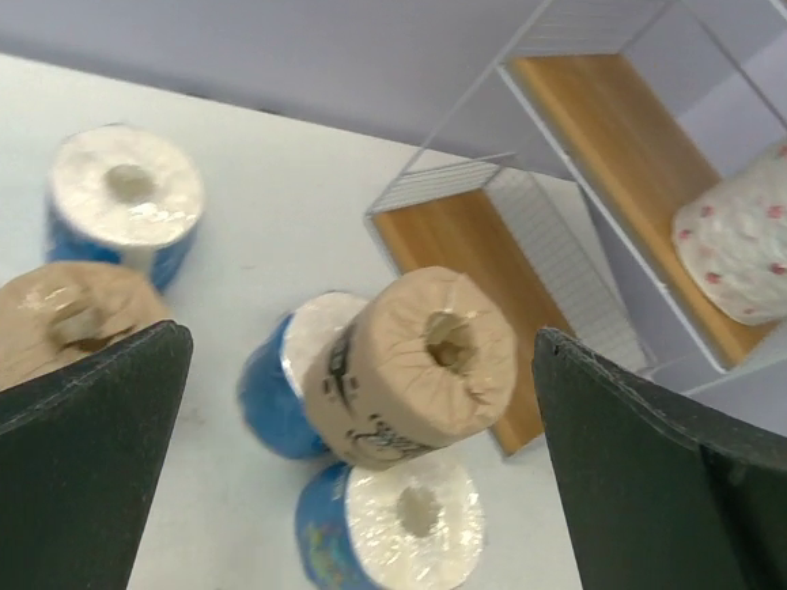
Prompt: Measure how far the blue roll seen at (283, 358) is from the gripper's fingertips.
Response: Straight-line range from the fingertips to the blue roll seen at (283, 358): 11.0 inches.

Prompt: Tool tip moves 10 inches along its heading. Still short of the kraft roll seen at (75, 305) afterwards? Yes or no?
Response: no

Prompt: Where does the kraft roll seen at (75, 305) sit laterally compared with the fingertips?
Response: Lining my fingers up with the kraft roll seen at (75, 305) takes a sideways move of 7.2 inches left.

